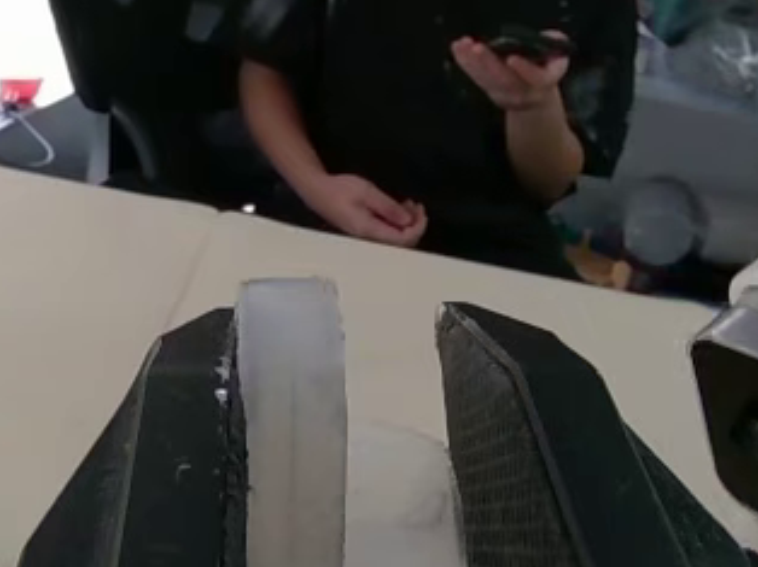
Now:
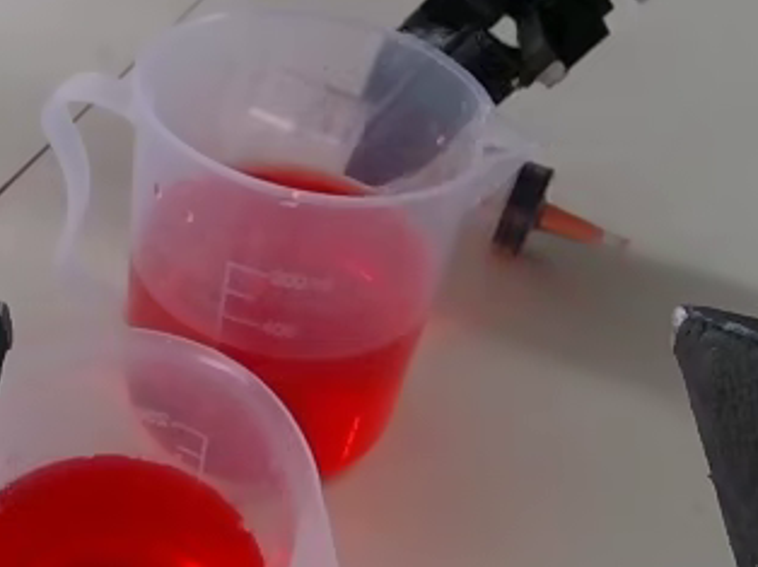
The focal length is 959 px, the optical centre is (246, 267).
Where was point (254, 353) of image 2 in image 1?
out of view
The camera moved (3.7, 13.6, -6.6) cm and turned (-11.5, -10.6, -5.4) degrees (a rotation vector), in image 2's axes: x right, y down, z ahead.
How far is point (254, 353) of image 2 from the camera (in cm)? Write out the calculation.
Match in image 1: out of view, so can't triangulate
Depth ≈ 24.7 cm
